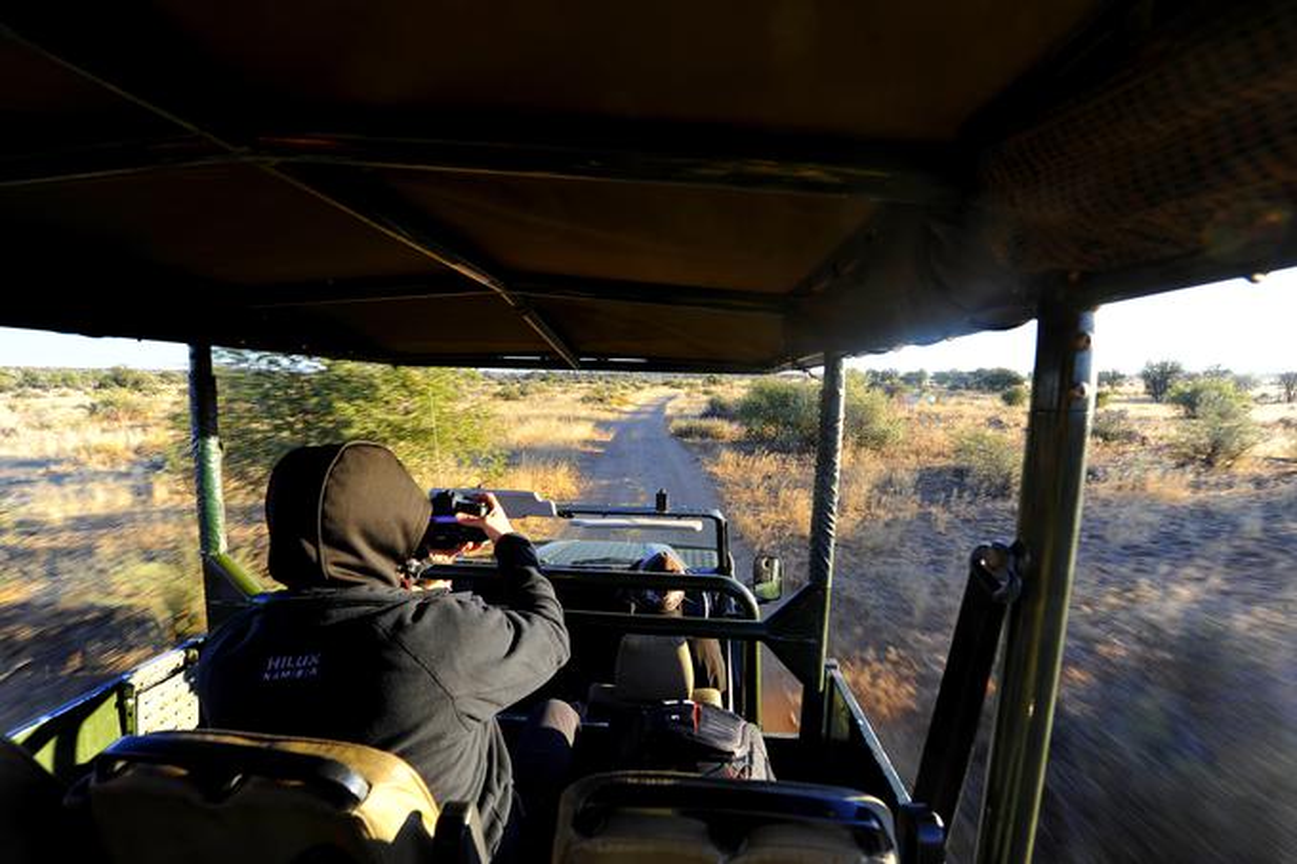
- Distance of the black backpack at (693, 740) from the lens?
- 160 centimetres
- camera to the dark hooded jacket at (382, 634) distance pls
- 127 centimetres
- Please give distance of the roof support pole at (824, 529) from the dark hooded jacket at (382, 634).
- 147 centimetres
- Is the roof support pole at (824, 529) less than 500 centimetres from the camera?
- yes
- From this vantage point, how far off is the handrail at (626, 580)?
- 198 centimetres
